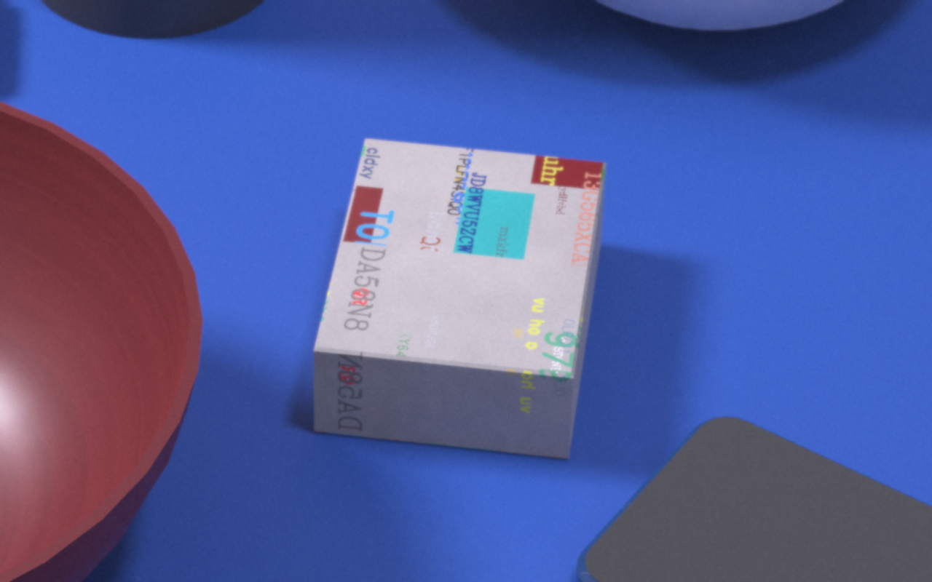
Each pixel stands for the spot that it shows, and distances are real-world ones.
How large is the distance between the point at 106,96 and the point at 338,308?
0.143 meters

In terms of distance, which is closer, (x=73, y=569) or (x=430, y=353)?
(x=73, y=569)

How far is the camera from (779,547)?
2.545 ft

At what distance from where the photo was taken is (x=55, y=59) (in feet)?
3.041

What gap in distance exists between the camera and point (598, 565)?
0.770 metres

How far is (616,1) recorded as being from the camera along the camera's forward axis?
3.001 ft

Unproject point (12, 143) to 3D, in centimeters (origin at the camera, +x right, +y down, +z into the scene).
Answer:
(-11.3, -3.7, 80.6)

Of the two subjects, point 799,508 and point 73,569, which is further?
point 799,508

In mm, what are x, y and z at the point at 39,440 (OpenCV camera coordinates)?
(-105, 37, 793)

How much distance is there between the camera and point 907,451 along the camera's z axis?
81.4 cm

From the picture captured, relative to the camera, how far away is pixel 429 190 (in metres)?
0.841

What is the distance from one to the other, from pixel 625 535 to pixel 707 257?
11.6 cm

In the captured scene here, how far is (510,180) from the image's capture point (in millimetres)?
845

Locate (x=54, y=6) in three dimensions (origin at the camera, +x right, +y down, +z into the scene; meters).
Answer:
(-0.120, -0.083, 0.942)

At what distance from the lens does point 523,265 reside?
0.819 m

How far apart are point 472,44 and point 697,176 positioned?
8.6 centimetres

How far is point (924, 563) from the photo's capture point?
2.536 ft

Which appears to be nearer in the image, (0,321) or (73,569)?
(73,569)

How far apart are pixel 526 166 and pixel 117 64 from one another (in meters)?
0.142

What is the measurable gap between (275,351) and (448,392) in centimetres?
6.0

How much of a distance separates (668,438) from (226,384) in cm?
11.4
